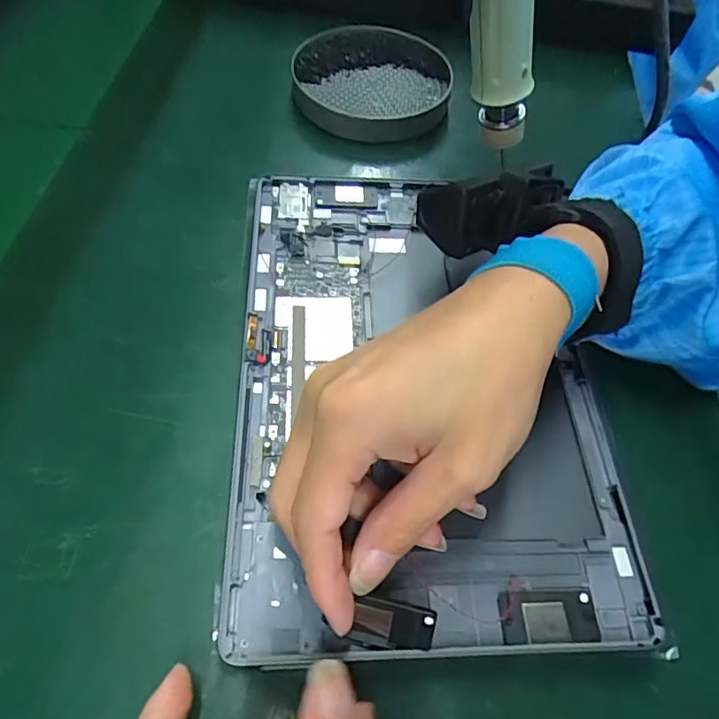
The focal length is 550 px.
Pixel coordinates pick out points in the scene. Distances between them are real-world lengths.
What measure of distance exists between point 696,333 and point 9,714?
31.2 centimetres

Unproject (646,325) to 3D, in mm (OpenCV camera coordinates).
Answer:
(136, -16, 258)

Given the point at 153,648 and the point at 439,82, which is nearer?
the point at 153,648

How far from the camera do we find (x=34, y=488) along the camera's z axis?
236 mm

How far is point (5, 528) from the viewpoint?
0.23m

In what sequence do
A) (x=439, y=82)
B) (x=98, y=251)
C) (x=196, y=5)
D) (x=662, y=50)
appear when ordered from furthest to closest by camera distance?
(x=196, y=5) > (x=439, y=82) > (x=662, y=50) > (x=98, y=251)

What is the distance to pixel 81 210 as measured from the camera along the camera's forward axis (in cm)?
32.6

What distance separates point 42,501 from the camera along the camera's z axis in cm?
23.4

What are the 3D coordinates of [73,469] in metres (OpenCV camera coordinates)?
(-0.127, 0.049, 0.243)

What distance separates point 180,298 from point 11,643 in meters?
0.17

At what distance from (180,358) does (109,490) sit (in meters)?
0.07

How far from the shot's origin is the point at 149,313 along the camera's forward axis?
29.5cm

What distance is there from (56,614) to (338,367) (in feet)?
0.49

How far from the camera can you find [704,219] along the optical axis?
23.1 centimetres

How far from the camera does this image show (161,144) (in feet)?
1.20

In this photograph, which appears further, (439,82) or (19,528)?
(439,82)

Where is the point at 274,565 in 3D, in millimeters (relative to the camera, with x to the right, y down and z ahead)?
(-33, 79, 211)

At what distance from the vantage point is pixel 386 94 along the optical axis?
0.40 metres

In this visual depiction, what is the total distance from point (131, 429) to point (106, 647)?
9.0 cm

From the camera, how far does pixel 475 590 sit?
0.21 metres

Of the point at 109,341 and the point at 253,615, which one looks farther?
the point at 109,341

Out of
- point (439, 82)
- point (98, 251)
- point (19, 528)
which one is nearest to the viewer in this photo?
point (19, 528)

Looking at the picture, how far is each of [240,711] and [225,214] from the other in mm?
255
